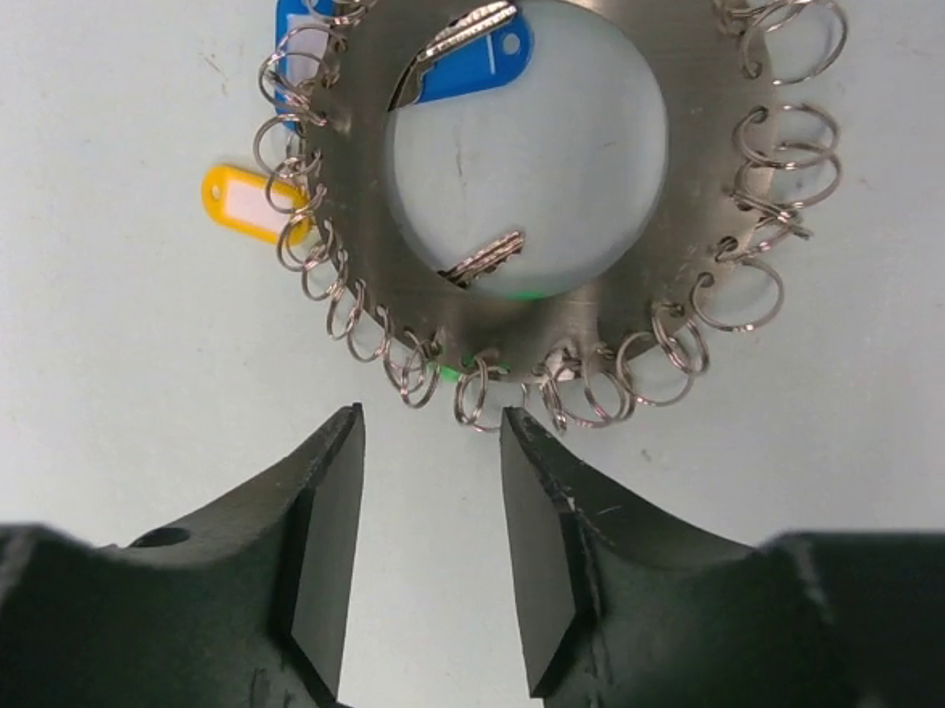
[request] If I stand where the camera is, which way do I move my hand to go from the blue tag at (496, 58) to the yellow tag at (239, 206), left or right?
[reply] Left
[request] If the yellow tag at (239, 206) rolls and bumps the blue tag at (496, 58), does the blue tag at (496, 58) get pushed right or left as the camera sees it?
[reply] Right
